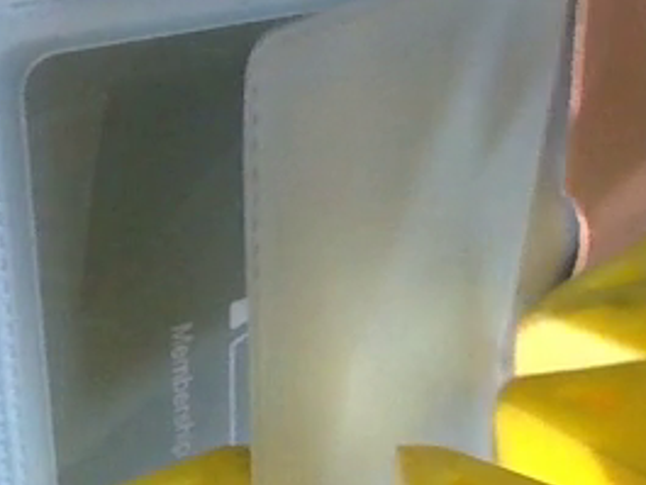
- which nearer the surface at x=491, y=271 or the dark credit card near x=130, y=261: dark credit card near x=130, y=261
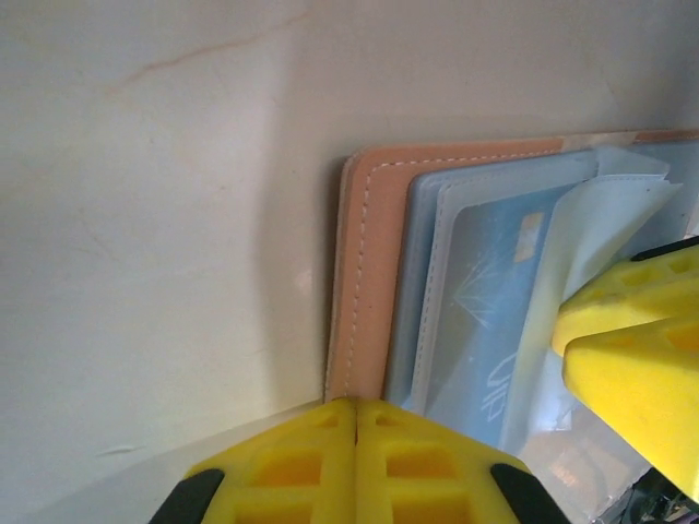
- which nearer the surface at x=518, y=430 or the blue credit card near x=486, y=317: blue credit card near x=486, y=317
